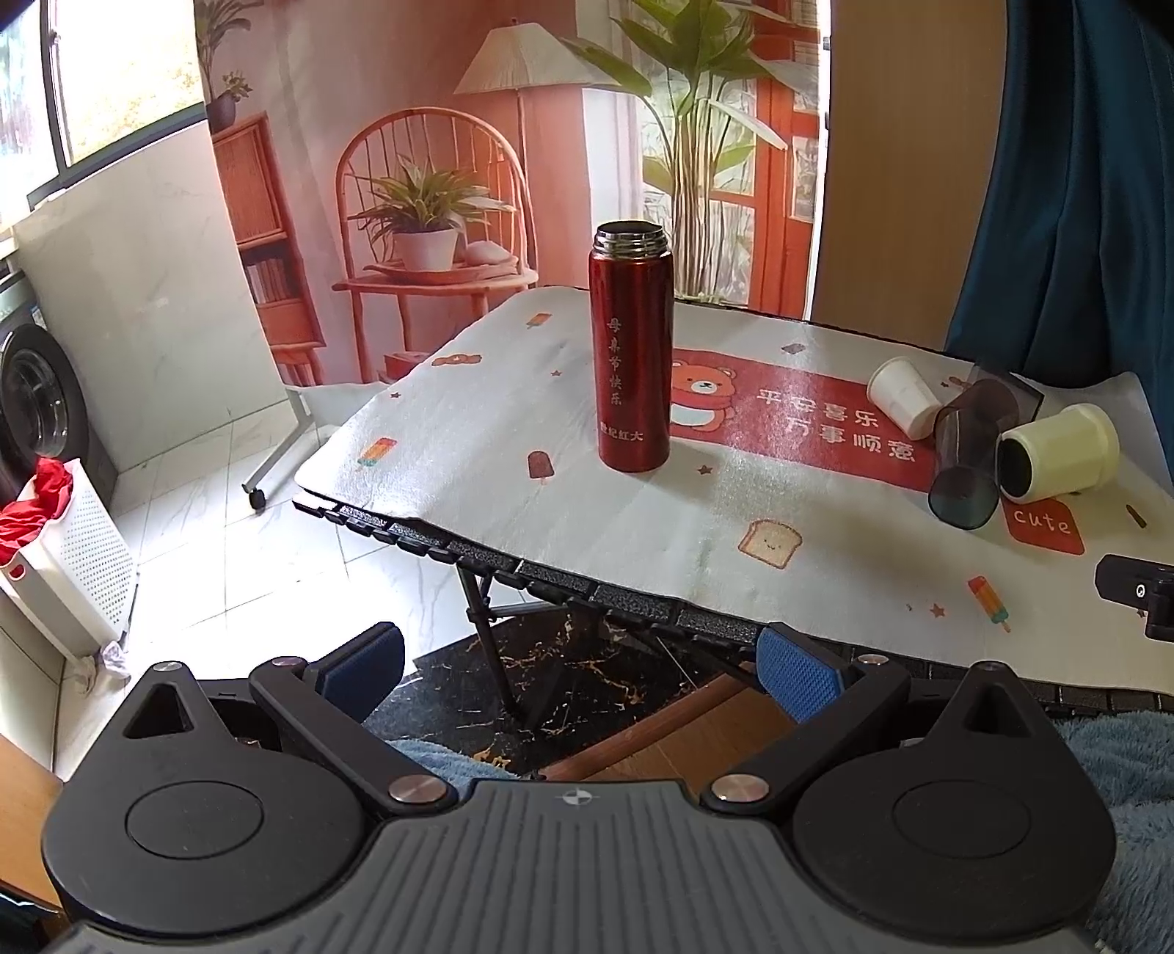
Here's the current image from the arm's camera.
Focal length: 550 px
Question: To push the white paper cup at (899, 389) toward the red metal flask, should I put my hand on the left or right side of the white paper cup, as seen from the camera?
Answer: right

Question: Suppose someone exchanges the positions of the white paper cup and the red metal flask; where would the white paper cup sit relative to the red metal flask in the photo, right or left?
Answer: left

